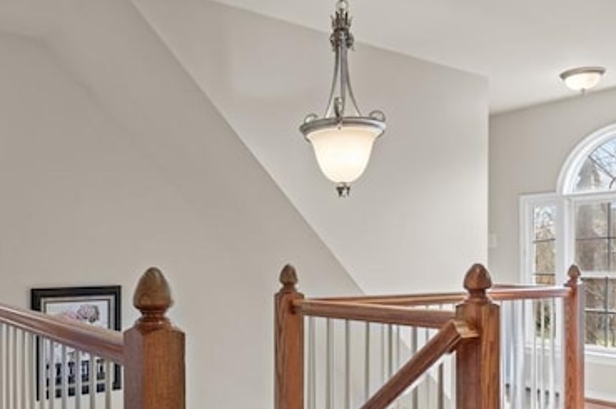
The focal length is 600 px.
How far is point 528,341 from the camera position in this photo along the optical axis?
14.4ft

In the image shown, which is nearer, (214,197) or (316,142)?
(316,142)

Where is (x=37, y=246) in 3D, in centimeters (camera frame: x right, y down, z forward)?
(-178, 27, 376)

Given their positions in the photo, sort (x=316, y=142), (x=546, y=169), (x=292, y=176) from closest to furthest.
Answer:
(x=316, y=142) → (x=292, y=176) → (x=546, y=169)

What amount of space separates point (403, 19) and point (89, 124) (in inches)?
85.9

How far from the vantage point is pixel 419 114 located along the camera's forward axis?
4.49 meters

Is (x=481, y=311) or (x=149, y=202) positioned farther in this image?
(x=149, y=202)

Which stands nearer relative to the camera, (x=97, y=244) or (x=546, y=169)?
(x=97, y=244)

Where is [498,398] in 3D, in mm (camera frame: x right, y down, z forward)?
(535, 552, 1720)

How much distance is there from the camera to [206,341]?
450 centimetres

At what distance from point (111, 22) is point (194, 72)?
1.89ft

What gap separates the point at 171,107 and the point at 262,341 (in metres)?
2.15

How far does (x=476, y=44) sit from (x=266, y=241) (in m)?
1.97

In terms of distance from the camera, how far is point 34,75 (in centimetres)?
383

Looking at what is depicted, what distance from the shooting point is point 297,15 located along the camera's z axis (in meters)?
3.65

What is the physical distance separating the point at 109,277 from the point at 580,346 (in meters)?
3.22

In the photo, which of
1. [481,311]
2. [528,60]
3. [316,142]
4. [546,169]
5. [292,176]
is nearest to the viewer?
[481,311]

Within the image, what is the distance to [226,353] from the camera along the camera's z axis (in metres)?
4.62

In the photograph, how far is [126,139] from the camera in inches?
167

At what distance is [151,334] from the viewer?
106 cm

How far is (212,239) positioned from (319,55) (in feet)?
5.35

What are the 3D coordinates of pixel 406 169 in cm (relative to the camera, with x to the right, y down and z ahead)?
(69, -24, 439)

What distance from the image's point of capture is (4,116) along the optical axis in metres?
3.68
